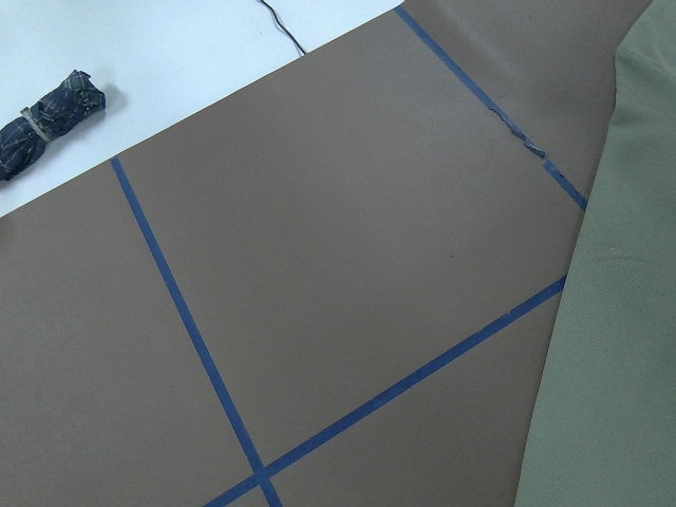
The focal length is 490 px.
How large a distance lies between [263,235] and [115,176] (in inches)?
7.86

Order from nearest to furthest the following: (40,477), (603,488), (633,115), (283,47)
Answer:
1. (603,488)
2. (40,477)
3. (633,115)
4. (283,47)

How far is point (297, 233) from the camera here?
0.52 meters

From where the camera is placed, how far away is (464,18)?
1.998 feet

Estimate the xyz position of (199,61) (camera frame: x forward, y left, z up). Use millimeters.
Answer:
(766, 217, 304)

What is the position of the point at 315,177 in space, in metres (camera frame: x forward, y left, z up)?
(0.543, 0.026, 0.087)

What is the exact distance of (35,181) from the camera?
0.71 metres

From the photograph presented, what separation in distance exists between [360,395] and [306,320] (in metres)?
0.09

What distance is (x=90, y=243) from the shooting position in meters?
0.54

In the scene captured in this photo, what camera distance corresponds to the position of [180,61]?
2.523 feet

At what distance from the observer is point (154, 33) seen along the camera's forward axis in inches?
31.48

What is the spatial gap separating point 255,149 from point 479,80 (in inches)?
10.69

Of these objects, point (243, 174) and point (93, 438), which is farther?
point (243, 174)

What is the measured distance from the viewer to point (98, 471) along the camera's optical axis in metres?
0.45

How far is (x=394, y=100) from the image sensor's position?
57.2 centimetres

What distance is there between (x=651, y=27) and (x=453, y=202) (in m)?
0.33

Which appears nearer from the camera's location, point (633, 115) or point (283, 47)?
point (633, 115)

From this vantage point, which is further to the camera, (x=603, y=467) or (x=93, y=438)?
(x=93, y=438)

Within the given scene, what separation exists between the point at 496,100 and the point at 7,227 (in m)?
0.58

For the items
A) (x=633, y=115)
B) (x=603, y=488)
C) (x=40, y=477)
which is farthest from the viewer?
(x=633, y=115)

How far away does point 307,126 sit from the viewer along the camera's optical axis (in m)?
0.57

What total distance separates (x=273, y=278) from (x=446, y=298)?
0.17m

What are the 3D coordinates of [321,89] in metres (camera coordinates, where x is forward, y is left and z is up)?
(0.589, 0.020, 0.200)
